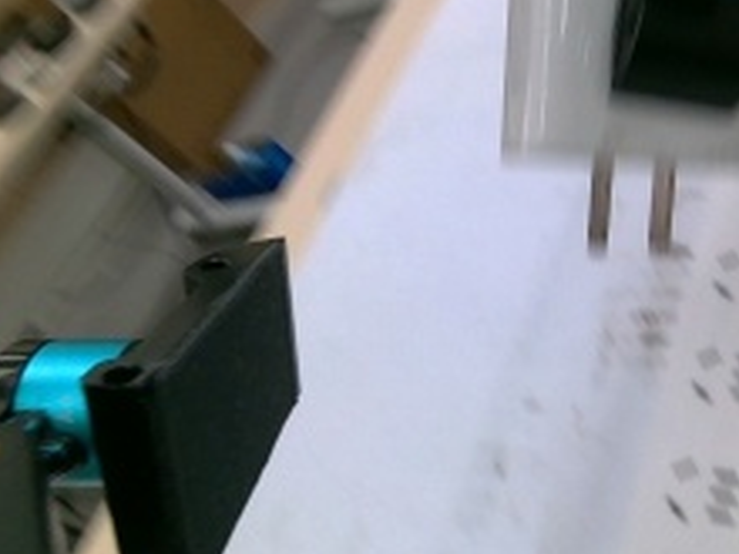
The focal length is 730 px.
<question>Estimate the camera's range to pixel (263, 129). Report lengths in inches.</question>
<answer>95.9 inches</answer>
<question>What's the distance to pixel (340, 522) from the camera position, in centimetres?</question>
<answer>34.9 centimetres</answer>
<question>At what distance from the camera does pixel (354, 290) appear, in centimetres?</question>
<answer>44.5 centimetres</answer>
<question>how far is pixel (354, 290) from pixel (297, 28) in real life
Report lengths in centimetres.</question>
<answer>233.8 centimetres</answer>
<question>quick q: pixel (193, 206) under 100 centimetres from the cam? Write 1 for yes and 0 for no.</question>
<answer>0</answer>
